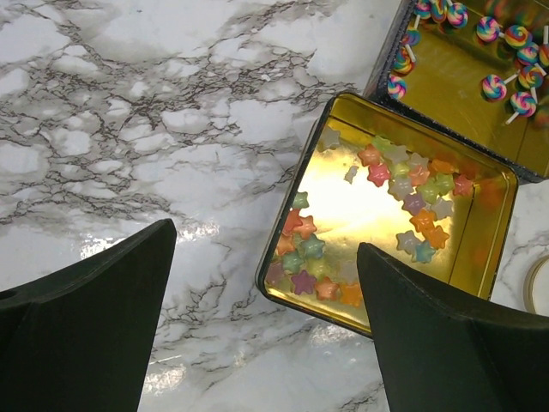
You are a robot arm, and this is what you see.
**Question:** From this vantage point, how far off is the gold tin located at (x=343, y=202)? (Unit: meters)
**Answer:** 0.301

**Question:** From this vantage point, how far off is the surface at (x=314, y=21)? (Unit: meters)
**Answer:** 0.323

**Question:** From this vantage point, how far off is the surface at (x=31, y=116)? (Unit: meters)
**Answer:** 0.273

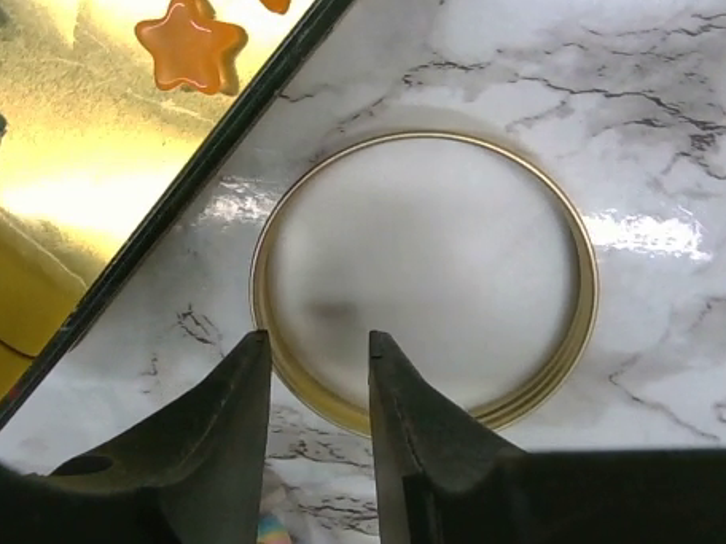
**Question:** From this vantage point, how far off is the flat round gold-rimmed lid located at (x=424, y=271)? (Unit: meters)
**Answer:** 0.164

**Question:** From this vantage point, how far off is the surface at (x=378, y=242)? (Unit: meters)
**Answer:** 0.162

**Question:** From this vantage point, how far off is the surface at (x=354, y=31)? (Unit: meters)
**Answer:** 0.144

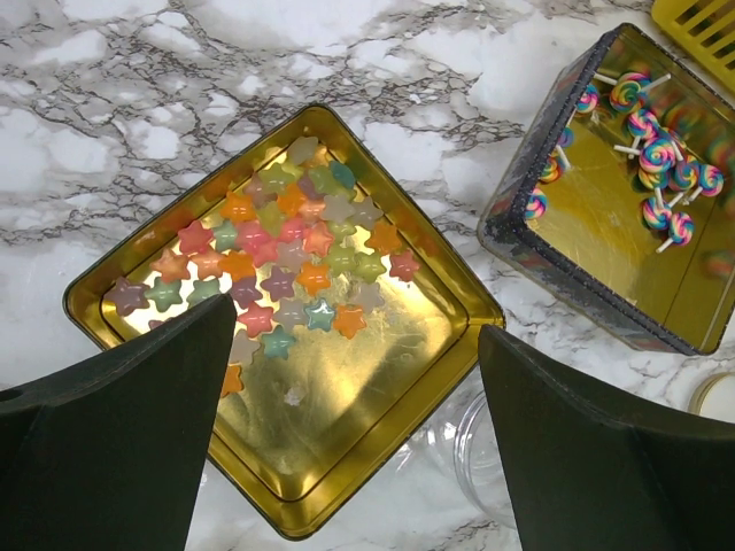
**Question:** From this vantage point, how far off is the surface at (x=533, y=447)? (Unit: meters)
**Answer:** 0.100

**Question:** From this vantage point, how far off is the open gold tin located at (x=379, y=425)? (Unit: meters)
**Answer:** 0.284

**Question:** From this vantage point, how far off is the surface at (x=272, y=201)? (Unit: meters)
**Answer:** 0.277

